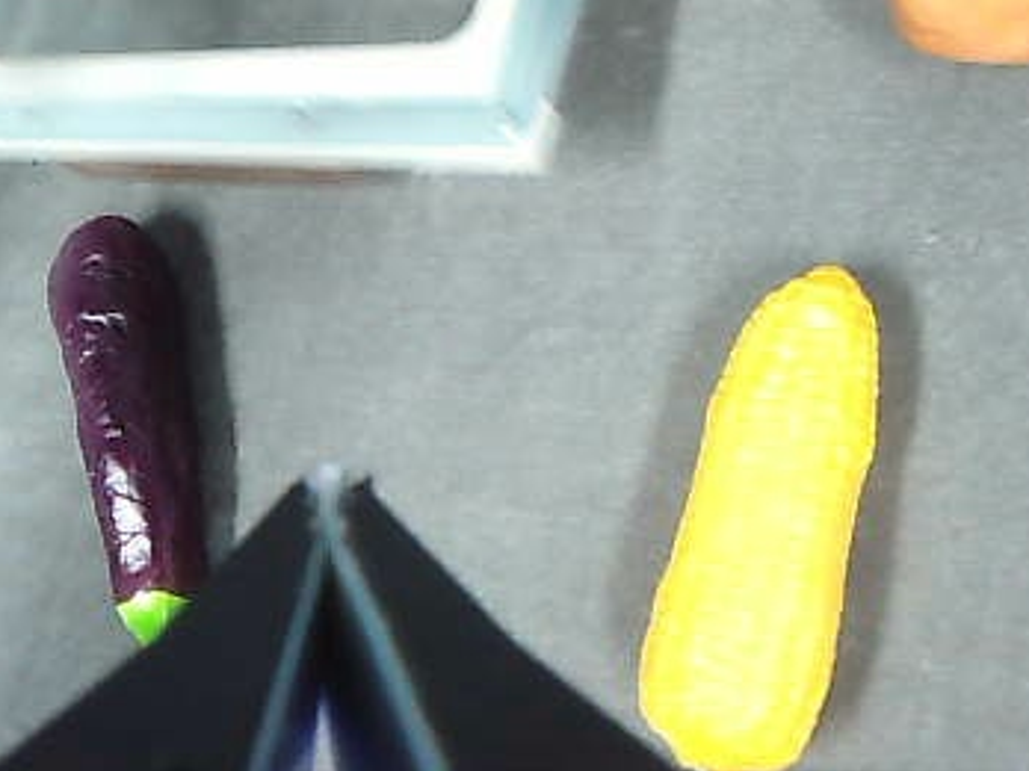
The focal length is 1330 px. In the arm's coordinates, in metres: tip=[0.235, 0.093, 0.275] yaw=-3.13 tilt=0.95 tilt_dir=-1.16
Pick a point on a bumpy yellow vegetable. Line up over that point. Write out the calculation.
Bumpy yellow vegetable: at (746, 618)
Spot straight below the gripper: (793, 762)
Error right in the picture ≈ -0.004 m
Error up in the picture ≈ 0.031 m
Picture right, in the arm's axes = (cos(yaw), sin(yaw)) = (cos(-3.13), sin(-3.13)) = (-1.000, -0.012)
Picture up, in the arm's axes = (-sin(yaw), cos(yaw)) = (0.012, -1.000)
Move = error right * picture right + error up * picture up = -0.004 * (-1.000, -0.012) + 0.031 * (0.012, -1.000) = (0.004, -0.031) m
Goal = tip + move = (0.235, 0.093) + (0.004, -0.031) = (0.239, 0.062) m
Length of the move = sqrt(0.004^2 + (-0.031)^2) = 0.031 m
Lined up to begin with (within 0.02 m)? 0.031 >= 0.02, so no
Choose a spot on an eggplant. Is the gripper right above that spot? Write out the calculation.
Eggplant: at (116, 308)
Spot straight below the gripper: (793, 762)
Error right in the picture ≈ -0.206 m
Error up in the picture ≈ 0.154 m
Picture right, in the arm's axes = (cos(yaw), sin(yaw)) = (cos(-3.13), sin(-3.13)) = (-1.000, -0.012)
Picture up, in the arm's axes = (-sin(yaw), cos(yaw)) = (0.012, -1.000)
Move = error right * picture right + error up * picture up = -0.206 * (-1.000, -0.012) + 0.154 * (0.012, -1.000) = (0.208, -0.152) m
Goal = tip + move = (0.235, 0.093) + (0.208, -0.152) = (0.443, -0.059) m
Length of the move = sqrt(0.208^2 + (-0.152)^2) = 0.258 m
Lined up (within 0.02 m)? 0.258 >= 0.02, so no
